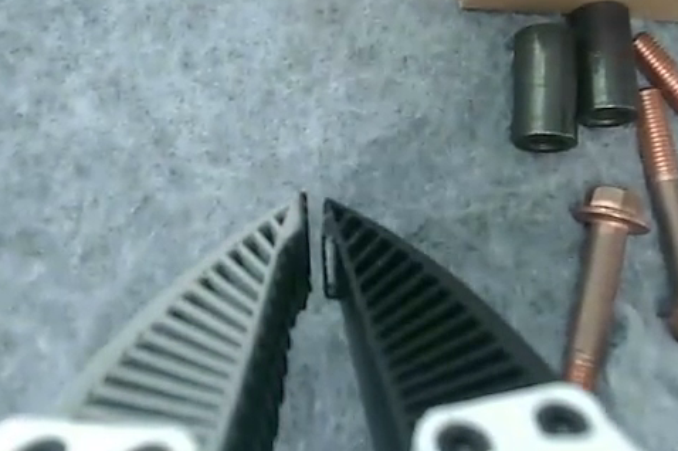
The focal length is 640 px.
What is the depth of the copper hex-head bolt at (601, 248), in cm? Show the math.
Real size: about 4.7 cm
Endpoints: (566, 353), (622, 188)
Size in pixels = sqrt((622 - 566)^2 + (353 - 188)^2) = 174 px
Distance = focal length * real size / size in pixels = 640 * 4.7 / 174 = 17.3 cm
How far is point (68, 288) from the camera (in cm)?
15.4
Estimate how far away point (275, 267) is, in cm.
10.5
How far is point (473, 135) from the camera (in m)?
0.186
